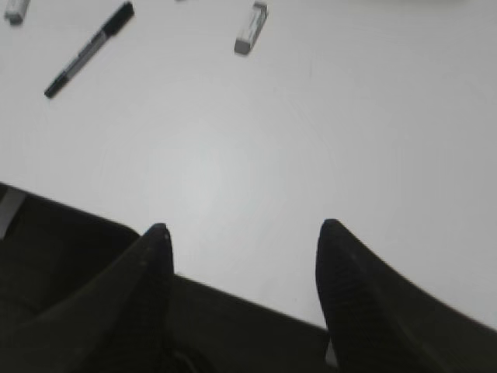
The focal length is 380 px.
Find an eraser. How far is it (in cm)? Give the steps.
Pixel: (250, 26)
Opposite edges: (244, 24), (260, 33)
Size in pixels = √((260 - 244)² + (33 - 24)²) = 18 px
Physical size ≈ 2.0 cm
Distance from the camera = focal length · physical size / size in pixels = 380 · 2.0 / 18 = 42.2 cm
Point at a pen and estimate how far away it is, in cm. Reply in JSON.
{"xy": [89, 48], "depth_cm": 41.1}
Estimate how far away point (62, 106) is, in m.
0.393
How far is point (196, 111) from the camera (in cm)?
38.7
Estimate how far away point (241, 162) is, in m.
0.364
